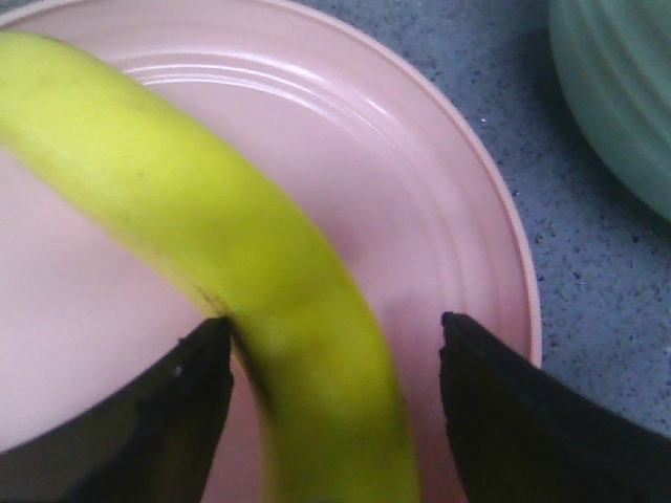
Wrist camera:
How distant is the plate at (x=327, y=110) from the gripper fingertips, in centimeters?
About 10.2 cm
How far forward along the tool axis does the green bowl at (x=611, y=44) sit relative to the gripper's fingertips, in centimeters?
About 4.5 cm
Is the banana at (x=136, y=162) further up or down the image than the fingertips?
Up
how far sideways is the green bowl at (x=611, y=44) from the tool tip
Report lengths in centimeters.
Right: 7.2 cm
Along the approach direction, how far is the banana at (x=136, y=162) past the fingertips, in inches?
About 0.9 in
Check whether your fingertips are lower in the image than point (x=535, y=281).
Yep
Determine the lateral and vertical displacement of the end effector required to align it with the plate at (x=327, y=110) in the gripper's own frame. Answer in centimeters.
Left: 0.1 cm and up: 4.7 cm
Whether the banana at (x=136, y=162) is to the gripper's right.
Nope
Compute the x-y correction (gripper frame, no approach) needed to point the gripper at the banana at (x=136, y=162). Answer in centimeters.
Left: 4.6 cm and up: 4.4 cm
